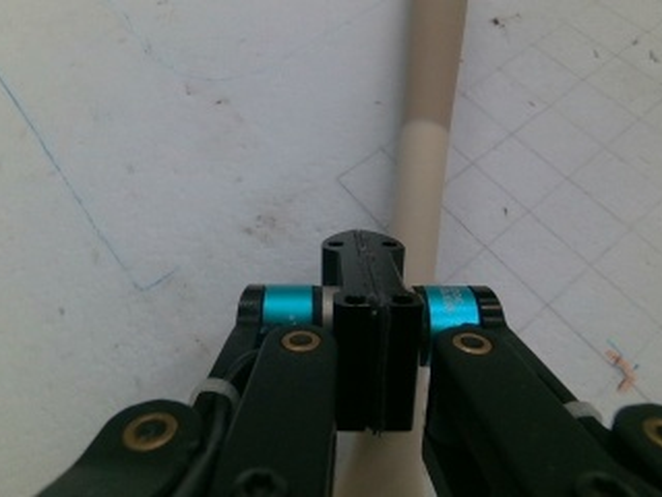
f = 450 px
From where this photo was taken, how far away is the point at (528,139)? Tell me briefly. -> The distance from the camera to the point at (528,139) is 15.5 centimetres.
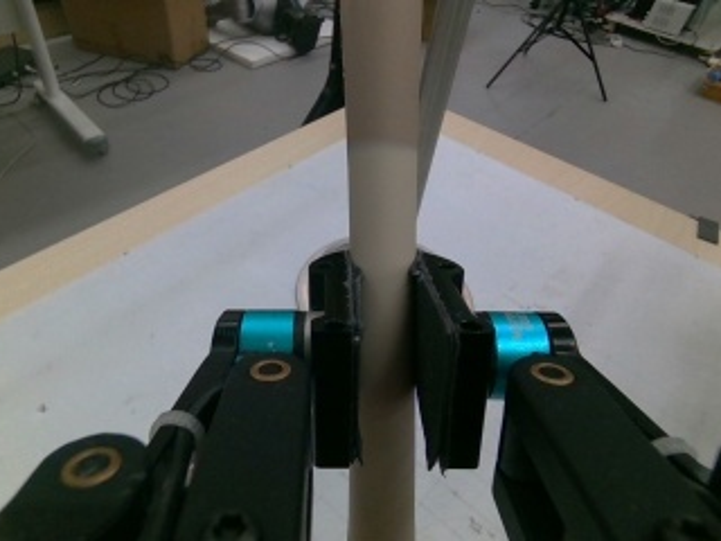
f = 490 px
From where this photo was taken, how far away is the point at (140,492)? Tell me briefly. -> The distance from the camera to the point at (140,492) is 5.1 centimetres.
